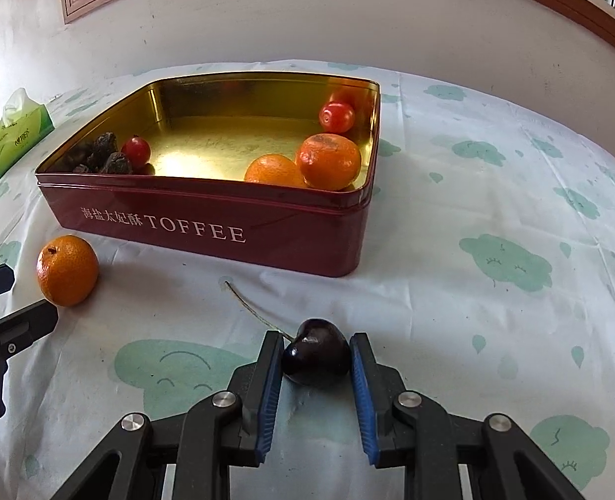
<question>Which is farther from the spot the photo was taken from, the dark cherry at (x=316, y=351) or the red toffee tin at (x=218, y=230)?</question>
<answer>The red toffee tin.</answer>
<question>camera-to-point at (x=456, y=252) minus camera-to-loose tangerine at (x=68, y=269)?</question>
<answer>37 mm.</answer>
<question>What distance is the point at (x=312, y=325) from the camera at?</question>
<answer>114 mm.</answer>
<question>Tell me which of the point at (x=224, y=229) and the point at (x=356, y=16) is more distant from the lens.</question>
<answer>The point at (x=356, y=16).</answer>
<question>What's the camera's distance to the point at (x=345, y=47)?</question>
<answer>501 mm.</answer>
